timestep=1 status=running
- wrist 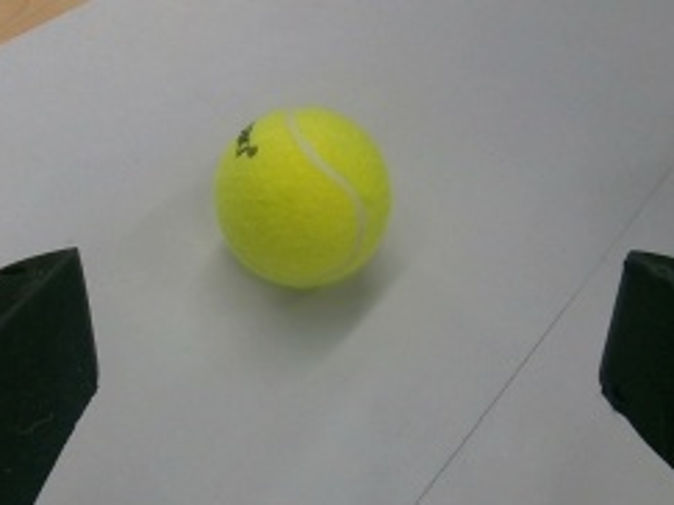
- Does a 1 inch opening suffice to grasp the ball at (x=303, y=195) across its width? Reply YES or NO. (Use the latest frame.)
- NO
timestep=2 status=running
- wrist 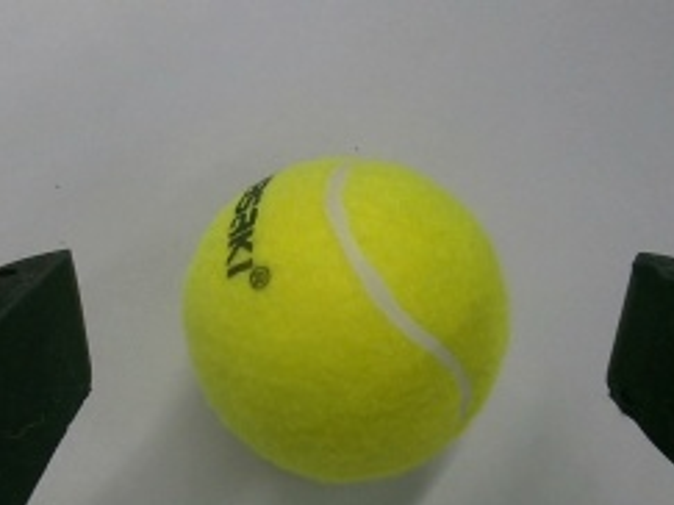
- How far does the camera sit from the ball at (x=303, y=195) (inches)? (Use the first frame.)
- 7.8 inches
